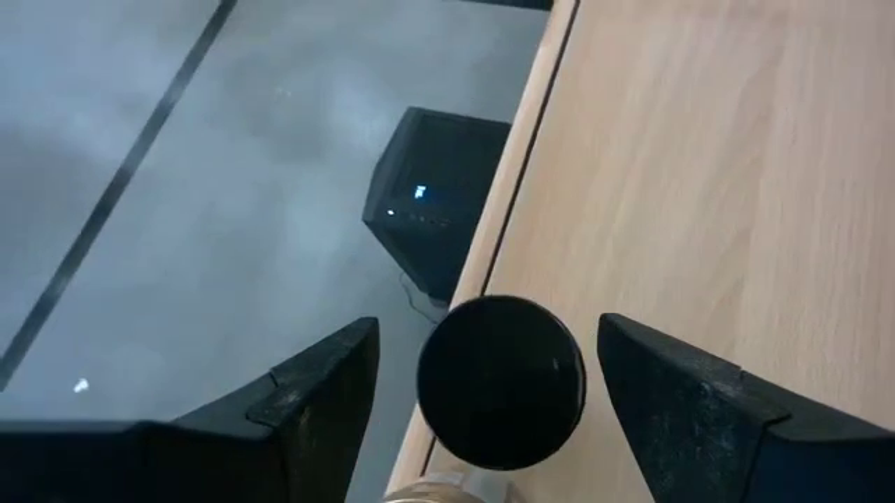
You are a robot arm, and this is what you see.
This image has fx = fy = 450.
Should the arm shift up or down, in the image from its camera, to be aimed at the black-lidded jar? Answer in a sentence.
It has to go down to point at the black-lidded jar.
